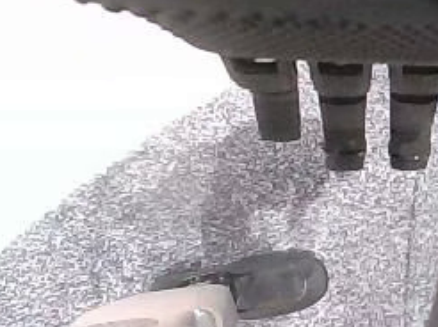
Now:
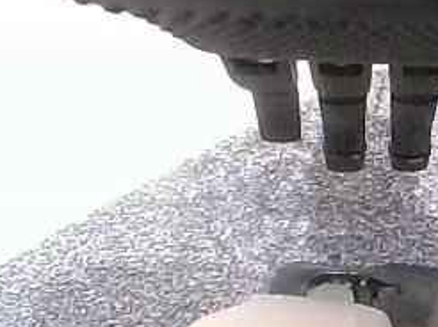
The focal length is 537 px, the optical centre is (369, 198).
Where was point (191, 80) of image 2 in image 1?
[36, 140]
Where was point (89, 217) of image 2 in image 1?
out of view
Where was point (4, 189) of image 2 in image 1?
out of view
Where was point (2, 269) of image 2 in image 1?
out of view
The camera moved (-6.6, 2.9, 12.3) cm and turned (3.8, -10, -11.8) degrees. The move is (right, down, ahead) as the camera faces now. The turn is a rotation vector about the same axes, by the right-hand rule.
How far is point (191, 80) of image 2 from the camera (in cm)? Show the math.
Same point in image 1: (36, 140)
Lens distortion: small
Corrected for the turn = (36, 140) rotated by (-3.8, 10, 11.8) degrees = (169, 127)
Shift in y = 127 − 80 = 47 px
Pixels from centre = 127 − 198 = -71 px
Depth = (focal length × move down − pixels from centre × move ahead) ÷ shift = (537 × 2.9 − (-71) × 12.3) ÷ 47 = (1557.3 − (-873.3)) ÷ 47 = 2430.6 ÷ 47 = 51.7 cm
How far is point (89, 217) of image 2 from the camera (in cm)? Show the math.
Same point in image 1: out of view, so can't triangulate
Depth ≈ 48.7 cm
